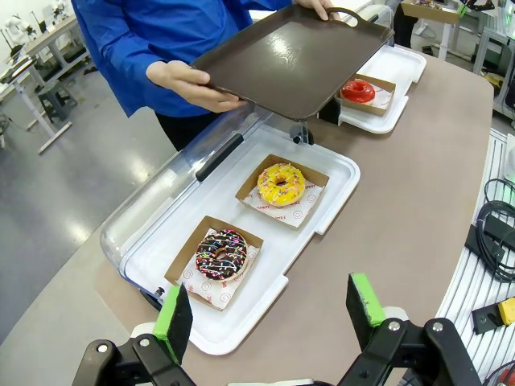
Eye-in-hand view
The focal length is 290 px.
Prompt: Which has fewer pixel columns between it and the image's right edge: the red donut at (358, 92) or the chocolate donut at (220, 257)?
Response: the red donut

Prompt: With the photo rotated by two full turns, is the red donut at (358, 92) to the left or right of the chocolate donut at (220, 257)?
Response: right

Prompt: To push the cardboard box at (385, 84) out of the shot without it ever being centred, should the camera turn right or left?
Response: left

